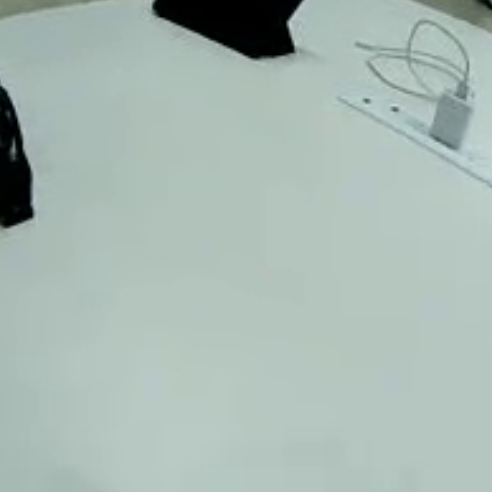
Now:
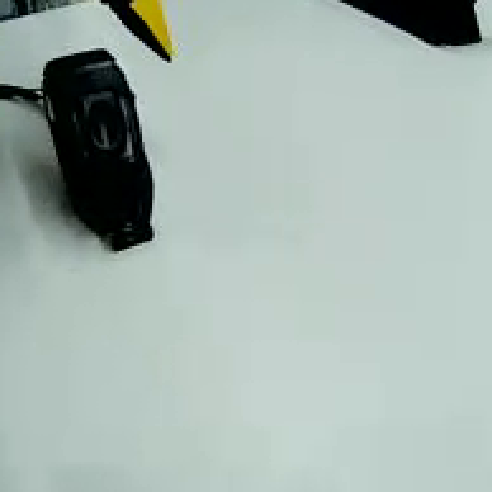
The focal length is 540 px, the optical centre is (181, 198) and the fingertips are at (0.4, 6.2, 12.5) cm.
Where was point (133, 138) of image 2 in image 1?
[15, 141]
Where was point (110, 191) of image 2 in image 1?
[1, 182]
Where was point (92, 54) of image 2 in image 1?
out of view
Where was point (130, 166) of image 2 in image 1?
[14, 163]
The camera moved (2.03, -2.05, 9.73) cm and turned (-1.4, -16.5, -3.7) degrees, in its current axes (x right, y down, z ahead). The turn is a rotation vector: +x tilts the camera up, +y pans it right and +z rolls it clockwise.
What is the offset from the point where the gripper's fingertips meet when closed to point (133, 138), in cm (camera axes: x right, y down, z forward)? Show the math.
In image 1: (15, 141)
Lens distortion: too large to triangulate
Estimated depth ≈ 27.6 cm
Right of the camera = (x - centre x) * depth / focal length = (133 - 181) * 27.6 / 540 = -2.5 cm
Down from the camera = (y - centre y) * depth / focal length = (138 - 198) * 27.6 / 540 = -3.1 cm
Offset = (right, down, depth) - fingertips = (-2.5, -3.1, 27.6) - (0.4, 6.2, 12.5) = (-2.9, -9.3, 15.1) cm
Between the fingers? no
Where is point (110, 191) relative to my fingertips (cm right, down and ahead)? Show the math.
In image 1: (1, 182)
Lens distortion: too large to triangulate
Estimated depth ≈ 27.9 cm
Right of the camera = (x - centre x) * depth / focal length = (110 - 181) * 27.9 / 540 = -3.7 cm
Down from the camera = (y - centre y) * depth / focal length = (191 - 198) * 27.9 / 540 = -0.4 cm
Offset = (right, down, depth) - fingertips = (-3.7, -0.4, 27.9) - (0.4, 6.2, 12.5) = (-4.1, -6.6, 15.4) cm
Between the fingers? no
